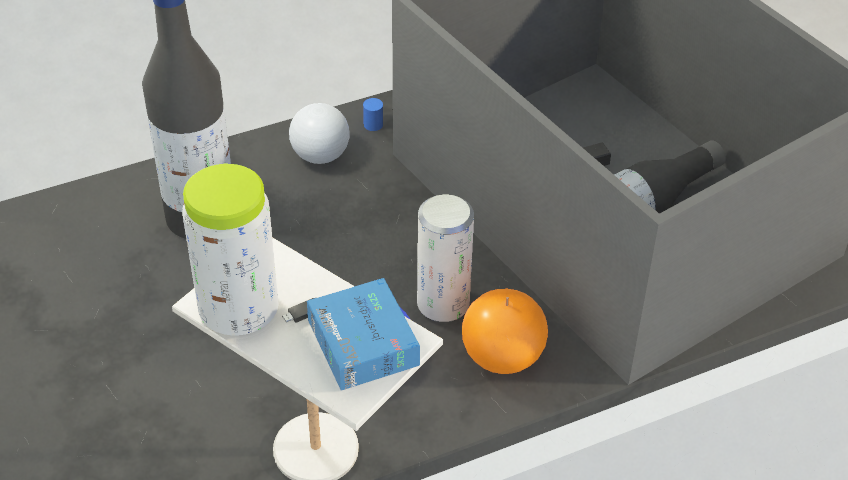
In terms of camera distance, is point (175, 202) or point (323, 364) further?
point (175, 202)

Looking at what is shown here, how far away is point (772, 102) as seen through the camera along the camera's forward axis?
1.442 m

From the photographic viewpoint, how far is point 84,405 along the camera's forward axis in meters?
1.318

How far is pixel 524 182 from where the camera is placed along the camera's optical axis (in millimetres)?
1345

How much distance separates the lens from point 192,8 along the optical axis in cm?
321.1

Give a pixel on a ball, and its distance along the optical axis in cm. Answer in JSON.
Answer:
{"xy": [319, 133], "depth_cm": 150.6}

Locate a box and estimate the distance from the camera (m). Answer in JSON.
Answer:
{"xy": [363, 333], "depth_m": 1.111}

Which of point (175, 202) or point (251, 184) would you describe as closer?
point (251, 184)

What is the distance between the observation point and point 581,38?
1629mm

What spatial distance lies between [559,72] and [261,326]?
0.643m

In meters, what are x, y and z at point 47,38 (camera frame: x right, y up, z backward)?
(-0.846, 0.453, -3.128)

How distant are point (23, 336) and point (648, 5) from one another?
2.481 ft

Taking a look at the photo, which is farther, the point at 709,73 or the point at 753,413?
the point at 709,73

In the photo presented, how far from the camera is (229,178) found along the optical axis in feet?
3.514

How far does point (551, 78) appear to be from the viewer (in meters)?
1.642

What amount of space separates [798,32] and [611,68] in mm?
320

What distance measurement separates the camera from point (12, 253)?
4.771 ft

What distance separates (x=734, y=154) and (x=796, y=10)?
1.831m

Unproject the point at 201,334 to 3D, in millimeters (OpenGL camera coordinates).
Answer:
(-221, -94, -1380)
